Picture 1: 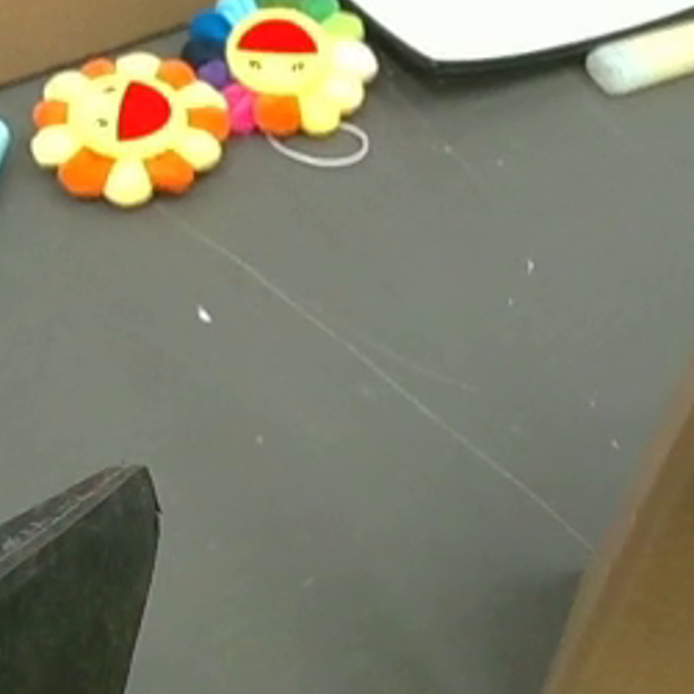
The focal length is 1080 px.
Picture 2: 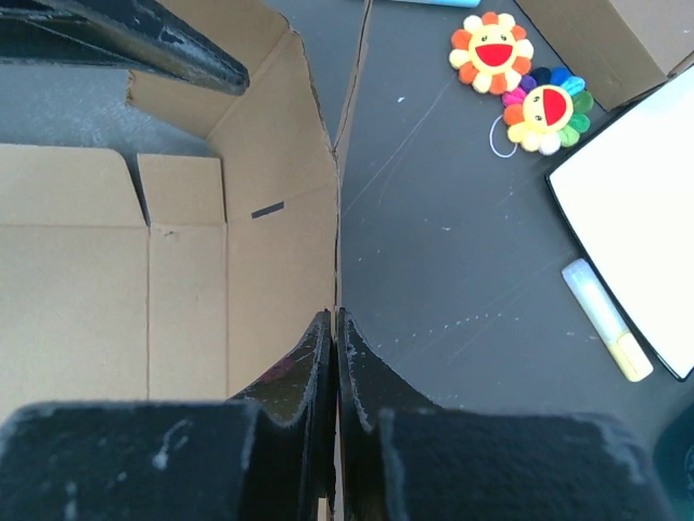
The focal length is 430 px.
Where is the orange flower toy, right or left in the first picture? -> left
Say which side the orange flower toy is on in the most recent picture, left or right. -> right
